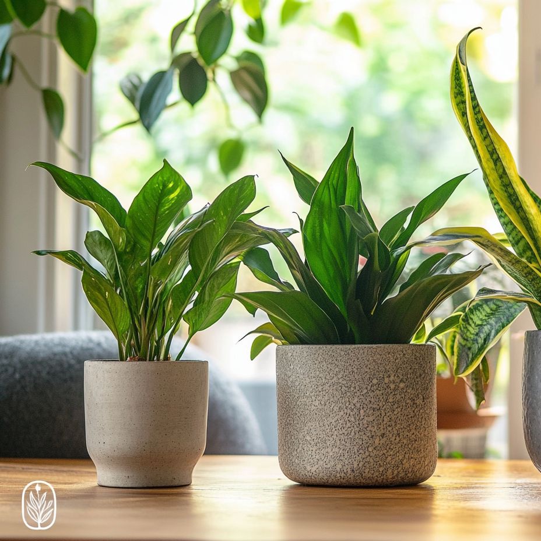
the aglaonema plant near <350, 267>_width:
27.7 centimetres.
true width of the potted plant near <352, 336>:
25.3 centimetres.
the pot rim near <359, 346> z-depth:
114.5 centimetres.
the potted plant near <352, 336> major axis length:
38.0 centimetres.
